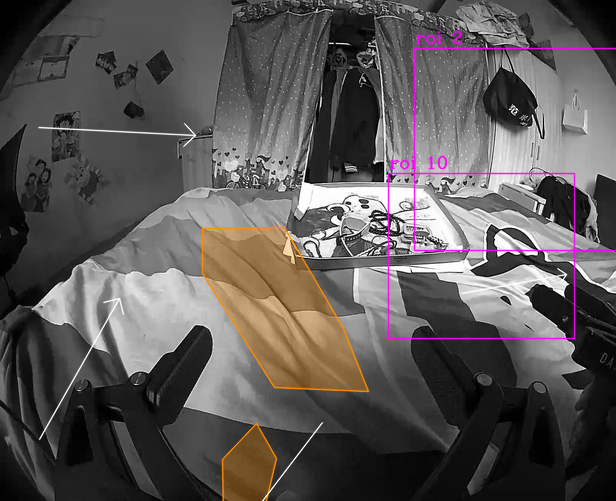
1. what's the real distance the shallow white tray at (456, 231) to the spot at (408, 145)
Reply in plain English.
I get 34.3 inches.
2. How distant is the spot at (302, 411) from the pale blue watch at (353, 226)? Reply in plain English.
roughly 14.4 inches
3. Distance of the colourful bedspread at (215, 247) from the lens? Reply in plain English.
About 16.8 inches from the camera.
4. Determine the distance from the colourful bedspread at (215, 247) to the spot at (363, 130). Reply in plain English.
~43.9 inches
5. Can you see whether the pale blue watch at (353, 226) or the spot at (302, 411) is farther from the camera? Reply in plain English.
The farther one is the pale blue watch at (353, 226).
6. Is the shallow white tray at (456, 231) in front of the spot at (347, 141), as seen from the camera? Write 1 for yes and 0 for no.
1
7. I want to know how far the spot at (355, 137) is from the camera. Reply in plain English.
Roughly 45.6 inches from the viewpoint.
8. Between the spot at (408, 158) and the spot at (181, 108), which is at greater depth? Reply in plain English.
The spot at (181, 108), by depth.
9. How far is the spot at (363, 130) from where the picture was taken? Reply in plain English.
Close to 45.5 inches.
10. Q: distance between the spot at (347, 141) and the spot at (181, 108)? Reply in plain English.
Estimated: 81.4 inches.
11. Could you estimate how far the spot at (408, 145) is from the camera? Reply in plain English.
Its depth is about 42.7 inches.
